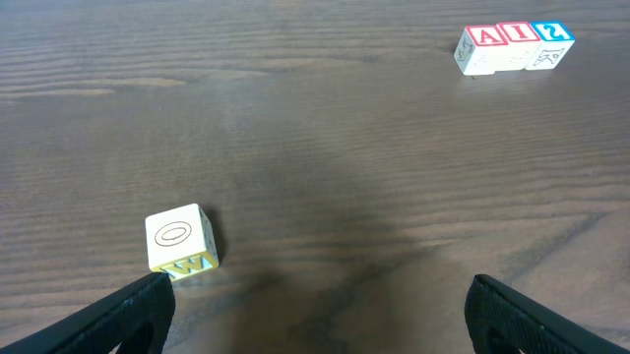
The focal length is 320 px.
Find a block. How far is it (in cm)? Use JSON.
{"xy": [180, 237], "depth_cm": 17.0}
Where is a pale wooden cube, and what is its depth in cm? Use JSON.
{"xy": [482, 47], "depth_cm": 26.6}
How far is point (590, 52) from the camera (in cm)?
31.1
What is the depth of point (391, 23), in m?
0.332
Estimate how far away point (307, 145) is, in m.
0.243
